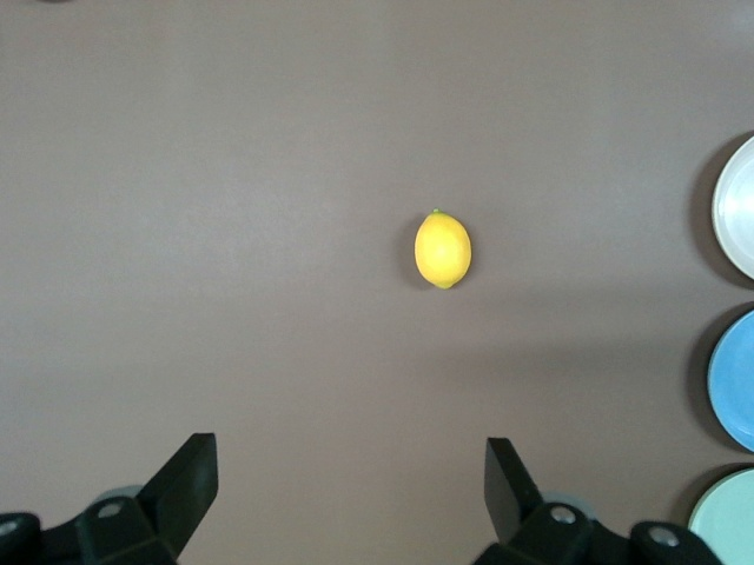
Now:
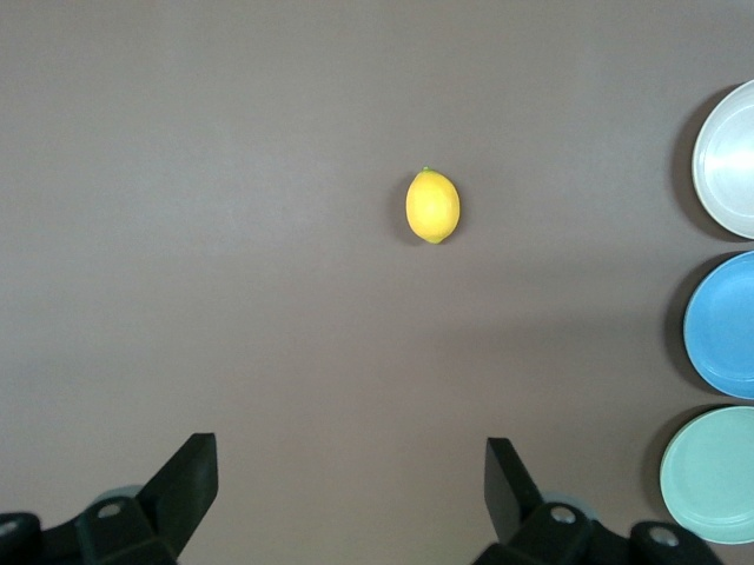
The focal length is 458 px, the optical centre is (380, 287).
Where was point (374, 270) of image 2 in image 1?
[380, 314]
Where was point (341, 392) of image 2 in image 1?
[342, 444]
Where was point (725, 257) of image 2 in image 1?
[750, 306]
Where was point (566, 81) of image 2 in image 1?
[580, 124]
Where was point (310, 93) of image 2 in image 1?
[317, 132]
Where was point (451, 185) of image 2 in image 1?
[462, 228]
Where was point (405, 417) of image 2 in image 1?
[411, 471]
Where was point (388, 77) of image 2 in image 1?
[397, 116]
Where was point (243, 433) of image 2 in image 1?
[237, 487]
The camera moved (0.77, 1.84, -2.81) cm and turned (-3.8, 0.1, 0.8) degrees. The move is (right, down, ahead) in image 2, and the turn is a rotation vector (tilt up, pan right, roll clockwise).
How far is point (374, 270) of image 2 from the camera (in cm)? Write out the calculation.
Same point in image 1: (380, 314)
Lens distortion: small
Corrected for the turn = (380, 314) rotated by (3.8, -0.1, -0.8) degrees = (379, 284)
Shift in y = 284 − 270 = 14 px
Pixels from centre = 284 − 287 = -3 px
Depth = (focal length × move down − pixels from centre × move ahead) ÷ shift = (458 × 1.84 − (-3) × (-2.81)) ÷ 14 = (842.72 − 8.43) ÷ 14 = 834.29 ÷ 14 = 59.6 cm
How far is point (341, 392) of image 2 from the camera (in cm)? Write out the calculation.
Same point in image 1: (342, 444)
Lens distortion: small
Corrected for the turn = (342, 444) rotated by (3.8, -0.1, -0.8) degrees = (344, 411)
Shift in y = 411 − 392 = 19 px
Pixels from centre = 411 − 287 = 124 px
Depth = (focal length × move down − pixels from centre × move ahead) ÷ shift = (458 × 1.84 − 124 × (-2.81)) ÷ 19 = (842.72 − (-348.44)) ÷ 19 = 1191.16 ÷ 19 = 62.7 cm
